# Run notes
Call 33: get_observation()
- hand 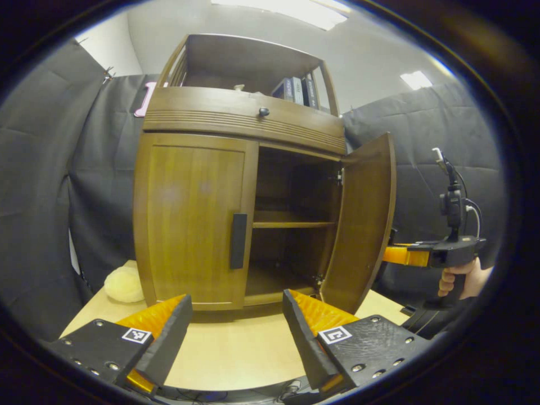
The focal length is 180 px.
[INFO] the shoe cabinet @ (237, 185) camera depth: 43.3 cm
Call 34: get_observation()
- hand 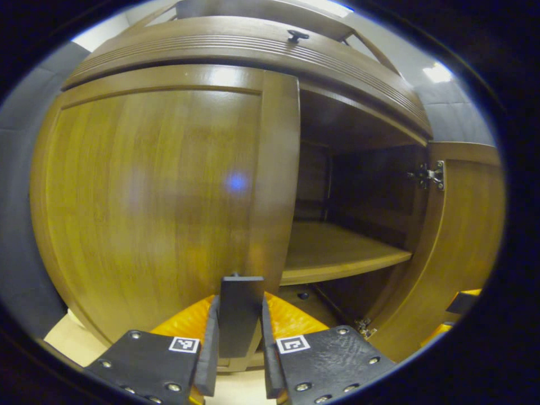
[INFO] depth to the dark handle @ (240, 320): 11.0 cm
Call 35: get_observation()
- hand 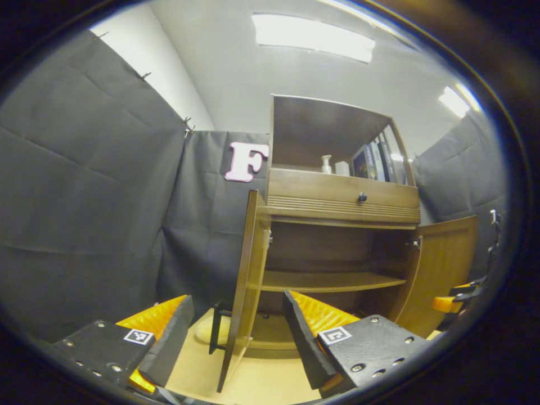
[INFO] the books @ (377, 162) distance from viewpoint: 74.8 cm
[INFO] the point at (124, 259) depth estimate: 60.8 cm
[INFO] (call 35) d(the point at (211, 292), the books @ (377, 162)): 122.7 cm
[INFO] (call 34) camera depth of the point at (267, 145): 13.7 cm
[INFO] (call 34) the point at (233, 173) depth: 13.3 cm
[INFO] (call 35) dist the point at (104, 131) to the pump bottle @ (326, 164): 110.7 cm
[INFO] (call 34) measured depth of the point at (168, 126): 11.2 cm
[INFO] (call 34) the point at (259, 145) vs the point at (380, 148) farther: the point at (380, 148)
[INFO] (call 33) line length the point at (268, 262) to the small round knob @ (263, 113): 78.7 cm
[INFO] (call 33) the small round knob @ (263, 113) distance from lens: 42.5 cm
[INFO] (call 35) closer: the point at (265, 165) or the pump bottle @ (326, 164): the pump bottle @ (326, 164)
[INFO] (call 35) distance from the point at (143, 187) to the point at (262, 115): 236.4 cm
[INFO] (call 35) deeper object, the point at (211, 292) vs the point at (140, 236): the point at (211, 292)
